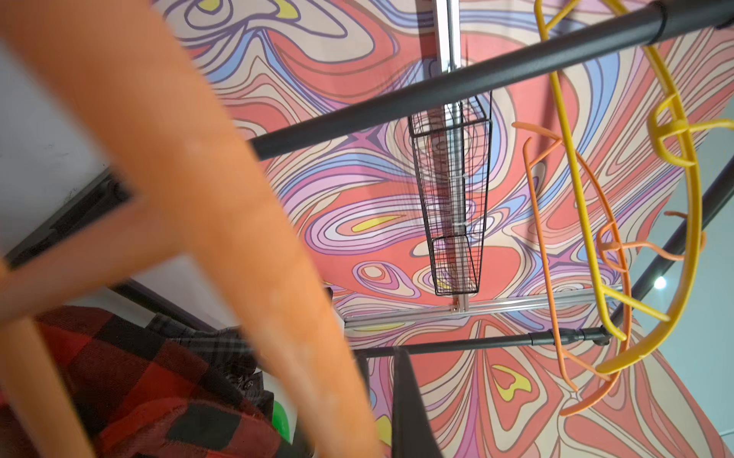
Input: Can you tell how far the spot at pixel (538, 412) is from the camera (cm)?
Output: 69.9 cm.
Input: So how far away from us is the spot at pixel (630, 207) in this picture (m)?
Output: 0.632 m.
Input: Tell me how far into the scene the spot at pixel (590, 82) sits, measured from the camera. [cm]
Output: 44.4 cm.
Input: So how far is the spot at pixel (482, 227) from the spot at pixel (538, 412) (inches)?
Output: 19.7 in.
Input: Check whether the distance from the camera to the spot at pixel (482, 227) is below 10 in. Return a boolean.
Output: False
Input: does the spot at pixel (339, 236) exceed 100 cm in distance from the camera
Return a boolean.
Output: False
